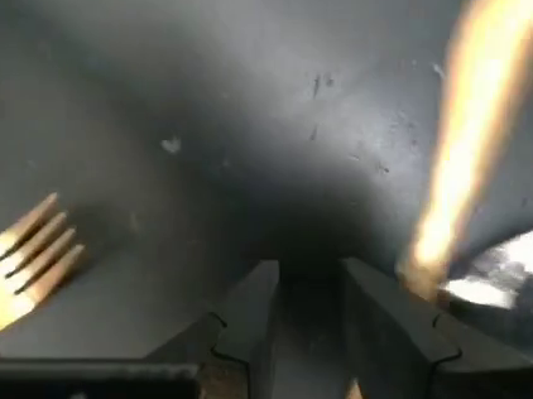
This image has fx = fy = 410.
After a 90-degree clockwise rotation of the image, is the knife near 476,130 positioned above or below the gold fork near 6,282?

Below

If crop_x is updated from the gold fork near 6,282's center x to the knife near 476,130's center x, does the crop move toward the left or right?

Right

